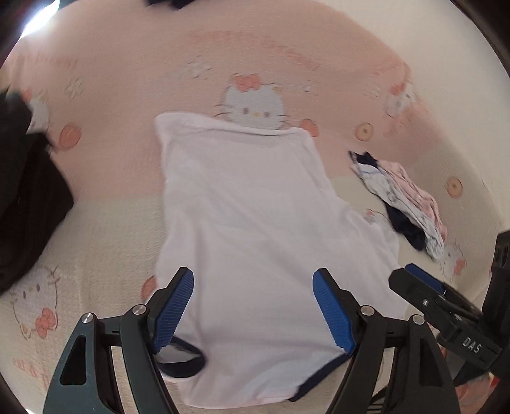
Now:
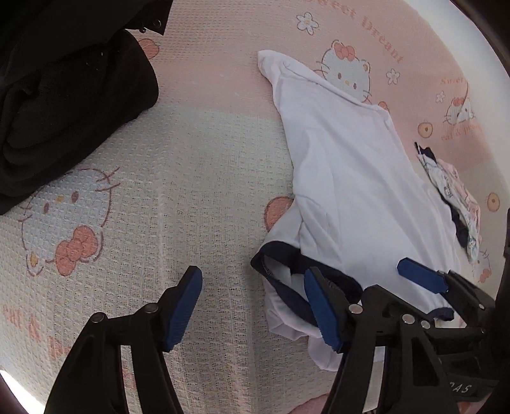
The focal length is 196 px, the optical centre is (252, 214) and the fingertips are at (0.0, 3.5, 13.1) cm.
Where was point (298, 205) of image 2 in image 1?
[158, 287]
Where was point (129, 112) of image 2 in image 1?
[55, 218]
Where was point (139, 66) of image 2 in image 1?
[50, 179]
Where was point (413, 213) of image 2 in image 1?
[316, 253]
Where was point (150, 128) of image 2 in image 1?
[72, 229]
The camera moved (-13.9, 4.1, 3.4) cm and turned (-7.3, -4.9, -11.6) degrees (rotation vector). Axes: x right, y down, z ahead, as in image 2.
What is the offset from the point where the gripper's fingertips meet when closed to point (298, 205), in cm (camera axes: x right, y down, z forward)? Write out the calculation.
Same point in image 1: (158, 287)
Lens distortion: too large to triangulate
Depth by eye: about 17.2 cm
Right of the camera = (x - centre x) * depth / focal length = (298 - 252) * 17.2 / 196 = 4.0 cm
Down from the camera = (y - centre y) * depth / focal length = (205 - 214) * 17.2 / 196 = -0.8 cm
From the fingertips = (right, down, depth) - fingertips = (4.0, -0.8, 17.2) - (0.0, 3.5, 13.1) = (4.0, -4.3, 4.1) cm
Between the fingers? no
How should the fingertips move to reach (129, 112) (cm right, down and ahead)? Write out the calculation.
Same point in image 1: (55, 218)
Lens distortion: too large to triangulate
Depth by eye: about 17.0 cm
Right of the camera: about -14.4 cm
Down from the camera: about -11.9 cm
From the fingertips = (right, down, depth) - fingertips = (-14.4, -11.9, 17.0) - (0.0, 3.5, 13.1) = (-14.4, -15.4, 3.9) cm
Between the fingers? no
